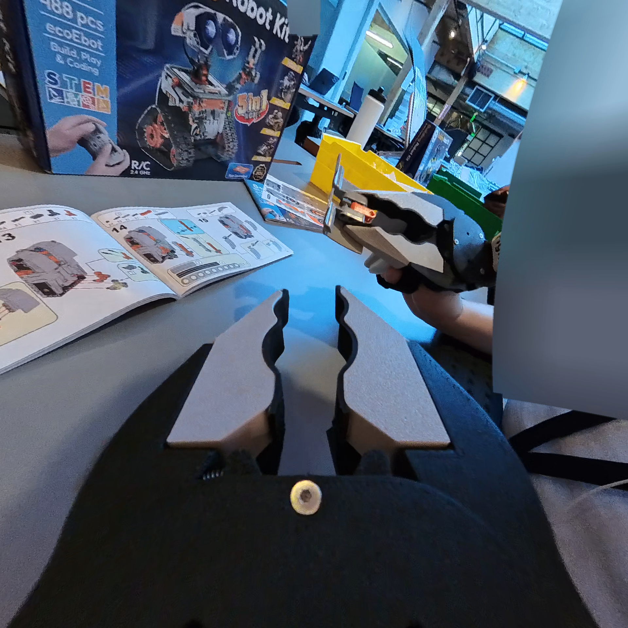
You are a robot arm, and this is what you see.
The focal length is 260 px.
Work out how far the open instruction booklet at pixel column 102, row 258 is from the camera's viewpoint. A rough figure will do.
Along the camera's viewing axis, the open instruction booklet at pixel column 102, row 258 is 21 centimetres out.
Work out how far the spot at column 79, row 317 is from the camera's viewpoint. A rough figure will do.
Along the camera's viewing axis, the spot at column 79, row 317 is 17 centimetres out.
Work out how far the spot at column 130, row 453 is from the camera's viewpoint. A rough figure will do.
Along the camera's viewing axis, the spot at column 130, row 453 is 6 centimetres out.
Work out how far the spot at column 288, row 209 is from the camera's viewpoint. A rough figure will do.
Along the camera's viewing axis, the spot at column 288, row 209 is 46 centimetres out.
Work out how far the spot at column 112, row 0 is from the camera's viewpoint. A rough figure will do.
Along the camera's viewing axis, the spot at column 112, row 0 is 22 centimetres out.
